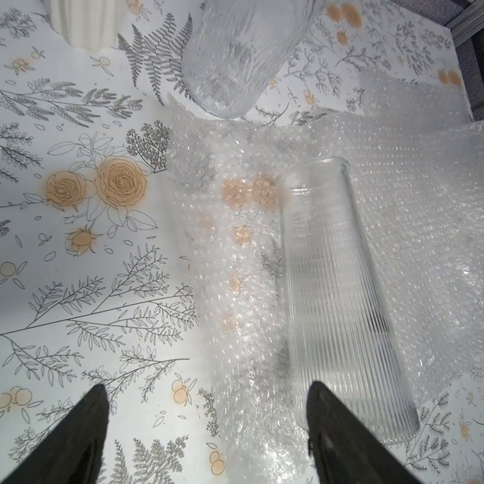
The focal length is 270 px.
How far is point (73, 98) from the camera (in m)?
0.219
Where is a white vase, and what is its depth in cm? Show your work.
Position in the image: (88, 21)
Edge pixels: (52, 26), (120, 26)
Size in the image = 120 - 52 = 68 px
True size ≈ 5.4 cm
Depth = focal length · true size / size in the image = 270 · 5.4 / 68 = 21.4 cm
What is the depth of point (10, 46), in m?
0.208
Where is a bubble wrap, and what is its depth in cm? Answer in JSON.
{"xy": [451, 273], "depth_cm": 34.5}
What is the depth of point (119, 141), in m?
0.228
